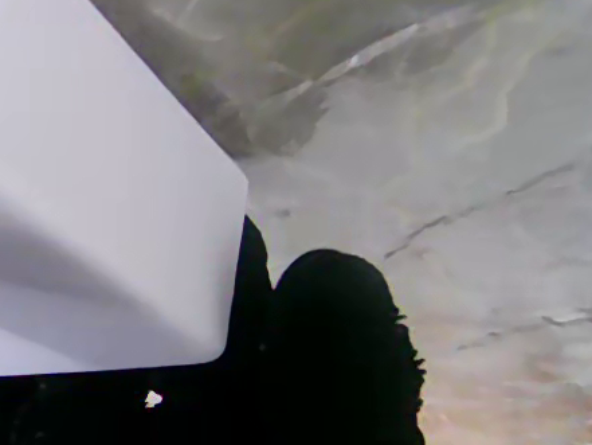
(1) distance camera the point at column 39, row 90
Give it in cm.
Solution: 7.5 centimeters.
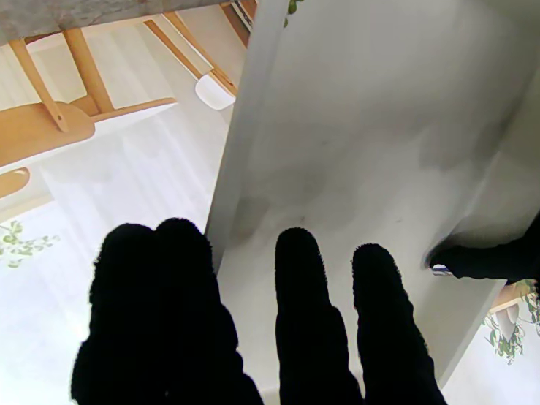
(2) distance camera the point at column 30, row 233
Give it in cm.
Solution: 41.3 centimeters.
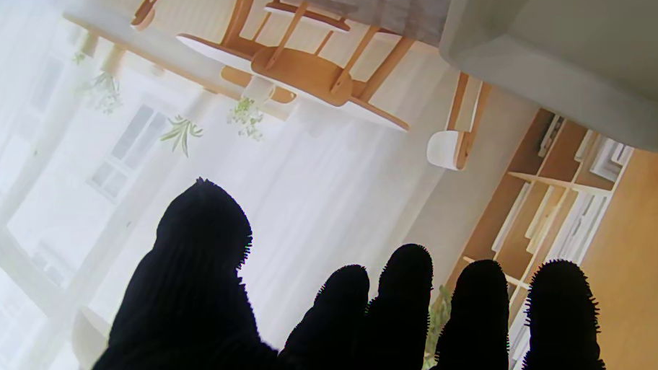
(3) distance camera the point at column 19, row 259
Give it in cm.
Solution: 65.2 centimeters.
